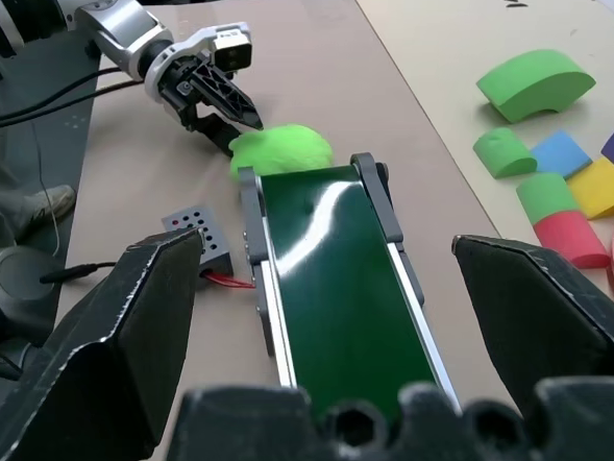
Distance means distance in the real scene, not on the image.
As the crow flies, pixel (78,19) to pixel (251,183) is 23.3 centimetres.
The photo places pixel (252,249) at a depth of 27.9 centimetres.
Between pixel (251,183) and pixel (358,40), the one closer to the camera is pixel (251,183).
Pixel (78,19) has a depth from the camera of 36.4 centimetres.
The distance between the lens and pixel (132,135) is 43.9 centimetres.
